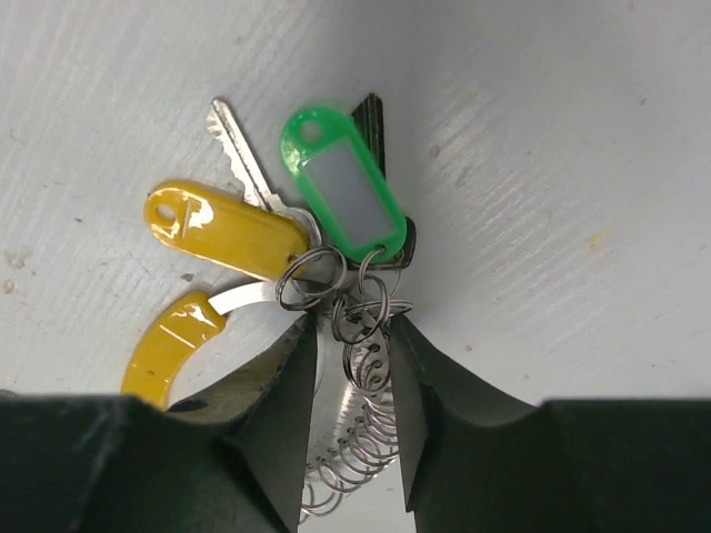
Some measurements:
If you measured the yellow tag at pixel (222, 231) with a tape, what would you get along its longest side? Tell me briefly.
About 46 mm.
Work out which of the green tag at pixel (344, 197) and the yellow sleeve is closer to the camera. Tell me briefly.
Going with the green tag.
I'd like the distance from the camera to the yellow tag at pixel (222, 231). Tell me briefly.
I'd estimate 127 mm.
